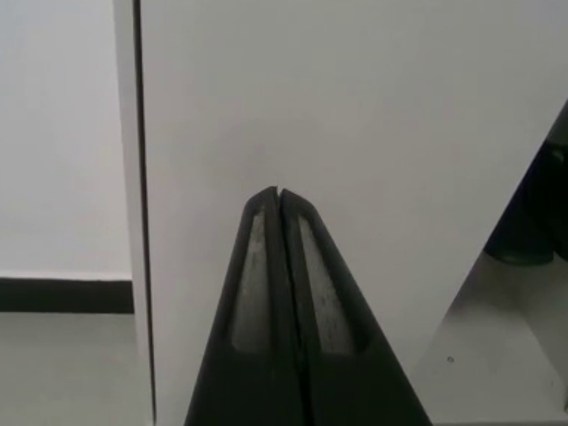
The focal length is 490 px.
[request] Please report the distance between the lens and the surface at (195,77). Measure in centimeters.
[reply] 24 centimeters.
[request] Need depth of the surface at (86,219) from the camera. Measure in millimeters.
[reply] 640 millimeters.
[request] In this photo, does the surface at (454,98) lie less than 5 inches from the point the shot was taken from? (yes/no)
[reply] No.
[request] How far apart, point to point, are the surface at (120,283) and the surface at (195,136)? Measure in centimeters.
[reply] 51 centimeters.
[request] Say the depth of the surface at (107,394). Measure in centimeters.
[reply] 65 centimeters.
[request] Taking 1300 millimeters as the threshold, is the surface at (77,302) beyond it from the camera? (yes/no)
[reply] No.
